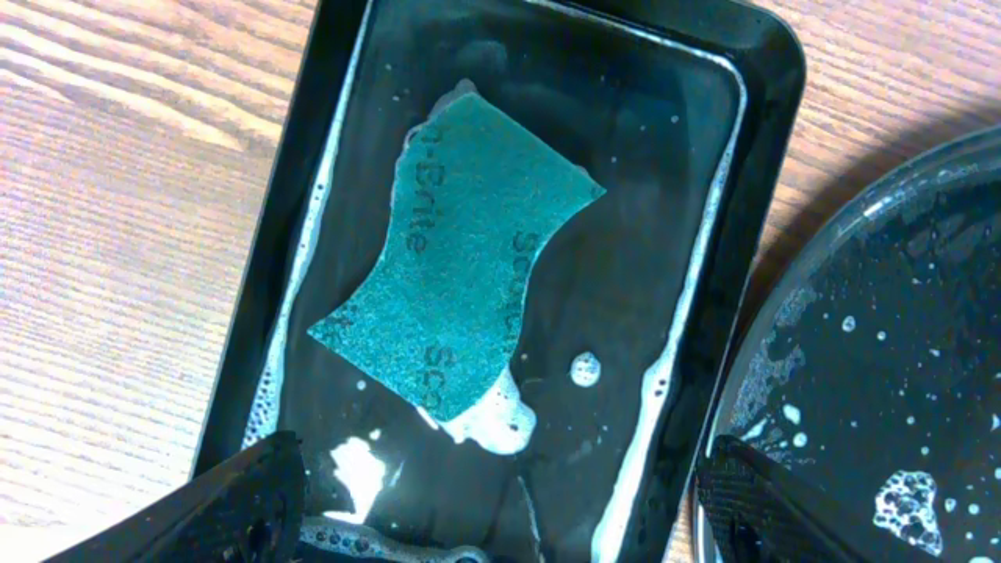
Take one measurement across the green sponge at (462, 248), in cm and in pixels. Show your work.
Physical size ≈ 11.5 cm
Opposite edges: (391, 388), (523, 129)
Size in pixels = √((523 − 391)² + (388 − 129)²) = 291 px
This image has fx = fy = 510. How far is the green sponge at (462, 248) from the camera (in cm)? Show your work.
Depth = focal length × physical size ÷ size in pixels = 510 × 11.5 ÷ 291 = 20.2 cm
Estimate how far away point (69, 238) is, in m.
0.219
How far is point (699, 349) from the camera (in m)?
0.221
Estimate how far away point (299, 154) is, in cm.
20.0
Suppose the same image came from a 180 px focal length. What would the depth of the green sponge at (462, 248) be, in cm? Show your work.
Depth = focal length × physical size ÷ size in pixels = 180 × 11.5 ÷ 291 = 7.1 cm
